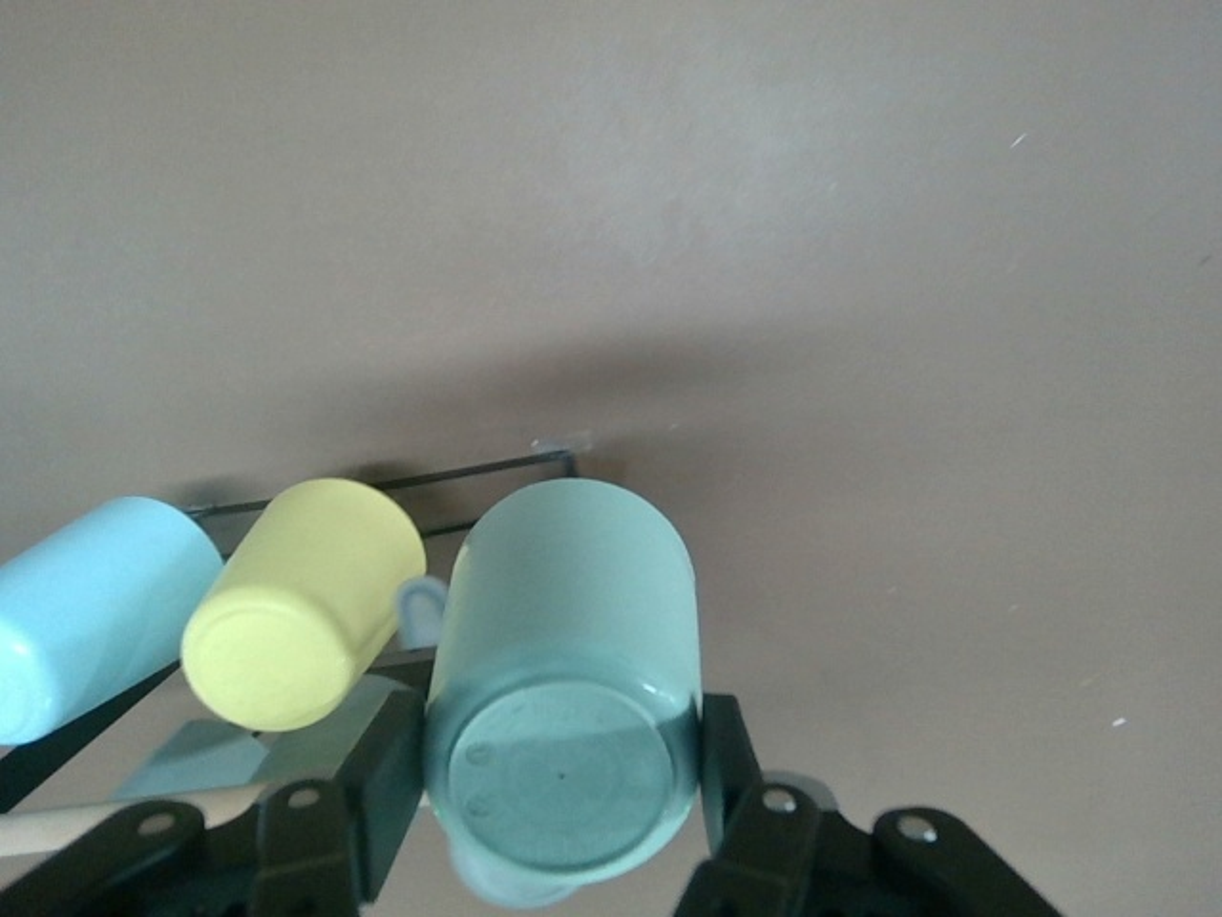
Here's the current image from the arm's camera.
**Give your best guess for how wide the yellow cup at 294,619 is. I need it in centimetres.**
6.5 centimetres

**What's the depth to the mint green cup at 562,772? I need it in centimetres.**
14.1 centimetres

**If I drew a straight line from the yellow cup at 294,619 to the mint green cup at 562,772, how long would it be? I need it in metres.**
0.155 metres

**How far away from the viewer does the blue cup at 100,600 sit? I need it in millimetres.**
261 millimetres

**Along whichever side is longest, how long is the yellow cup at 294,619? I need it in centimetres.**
10.2 centimetres

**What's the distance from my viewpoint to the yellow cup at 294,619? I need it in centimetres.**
25.7 centimetres

